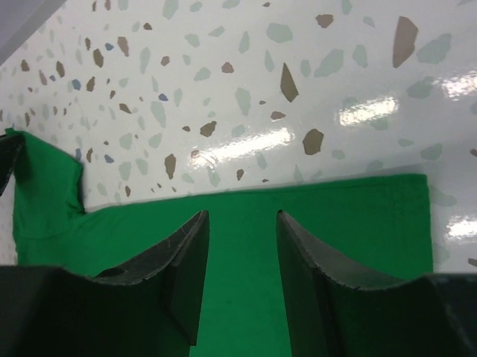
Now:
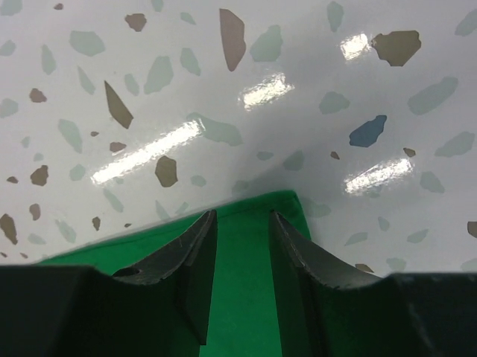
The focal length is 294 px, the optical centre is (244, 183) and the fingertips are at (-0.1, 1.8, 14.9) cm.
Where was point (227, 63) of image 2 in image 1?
[393, 61]
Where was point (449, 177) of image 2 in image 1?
out of view
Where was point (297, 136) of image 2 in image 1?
[441, 131]
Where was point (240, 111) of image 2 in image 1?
[393, 102]
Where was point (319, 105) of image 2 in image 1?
[470, 107]
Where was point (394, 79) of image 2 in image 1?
out of view
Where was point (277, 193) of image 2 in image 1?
[408, 176]
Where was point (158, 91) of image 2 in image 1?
[326, 76]
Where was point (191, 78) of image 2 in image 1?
[358, 69]
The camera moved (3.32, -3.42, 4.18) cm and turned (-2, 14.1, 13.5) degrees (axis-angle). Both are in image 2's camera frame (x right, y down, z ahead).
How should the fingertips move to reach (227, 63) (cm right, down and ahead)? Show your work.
Same point in image 1: (393, 61)
Lens distortion: small
Corrected for the turn = (393, 61) rotated by (2, -14.1, -13.5) degrees = (282, 37)
Disparity in x = 282 - 227 = 55 px
Pixels from centre = 282 - 244 = 38 px
Depth = (focal length * move right - pixels from centre * move ahead) / disparity = (294 * 3.32 - 38 * 4.18) / 55 = (976.08 - 158.84) / 55 = 817.24 / 55 = 14.9 cm
Right of the camera = (x - centre x) * depth / focal length = (227 - 244) * 14.9 / 294 = -0.9 cm
Down from the camera = (y - centre y) * depth / focal length = (63 - 183) * 14.9 / 294 = -6.1 cm
From the fingertips = (right, down, depth) - fingertips = (-0.9, -6.1, 14.9) - (-0.1, 1.8, 14.9) = (-0.8, -7.9, 0.0) cm
Between the fingers? no
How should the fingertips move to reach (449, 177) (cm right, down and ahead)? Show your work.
Same point in image 1: out of view, so can't triangulate
Depth by eye: about 14.0 cm
Right of the camera = (x - centre x) * depth / focal length = (449 - 244) * 14.0 / 294 = 9.8 cm
Down from the camera = (y - centre y) * depth / focal length = (177 - 183) * 14.0 / 294 = -0.3 cm
From the fingertips = (right, down, depth) - fingertips = (9.8, -0.3, 14.0) - (-0.1, 1.8, 14.9) = (9.9, -2.1, -0.9) cm
Between the fingers? no
